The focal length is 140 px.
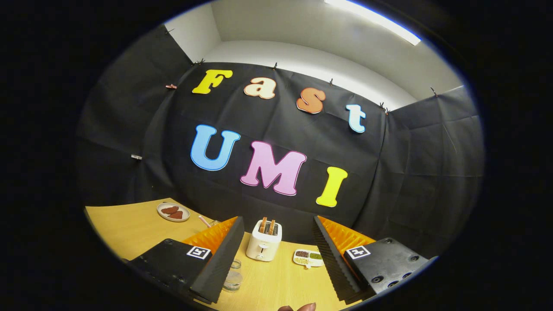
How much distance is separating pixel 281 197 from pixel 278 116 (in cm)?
58.5

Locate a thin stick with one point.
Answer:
(204, 221)

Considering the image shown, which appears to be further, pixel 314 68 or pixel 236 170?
pixel 314 68

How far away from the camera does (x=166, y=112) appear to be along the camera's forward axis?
0.823 m

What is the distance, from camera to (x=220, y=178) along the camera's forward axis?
2.649ft

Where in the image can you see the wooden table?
[129, 229]

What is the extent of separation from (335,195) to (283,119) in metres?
0.658

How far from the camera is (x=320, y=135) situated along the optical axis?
0.902m

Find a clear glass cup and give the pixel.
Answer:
(233, 276)

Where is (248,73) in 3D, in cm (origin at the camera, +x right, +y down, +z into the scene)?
(-27.0, -83.0, 92.9)

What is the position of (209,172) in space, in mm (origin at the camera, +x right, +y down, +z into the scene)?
(-450, 79, 807)

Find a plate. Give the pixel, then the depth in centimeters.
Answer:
(173, 212), 58.0 centimeters

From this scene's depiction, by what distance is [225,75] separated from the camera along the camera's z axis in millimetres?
915

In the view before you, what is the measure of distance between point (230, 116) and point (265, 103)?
26.0cm

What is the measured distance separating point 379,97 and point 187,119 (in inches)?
71.14

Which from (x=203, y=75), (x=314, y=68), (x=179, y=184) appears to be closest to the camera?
(x=179, y=184)

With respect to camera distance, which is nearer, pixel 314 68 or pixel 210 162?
pixel 210 162

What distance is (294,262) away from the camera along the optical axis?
490mm

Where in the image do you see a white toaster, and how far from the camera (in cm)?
(264, 242), 44.1 cm

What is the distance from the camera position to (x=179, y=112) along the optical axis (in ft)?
2.737

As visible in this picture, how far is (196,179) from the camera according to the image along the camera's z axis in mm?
795

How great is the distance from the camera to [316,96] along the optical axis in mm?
945
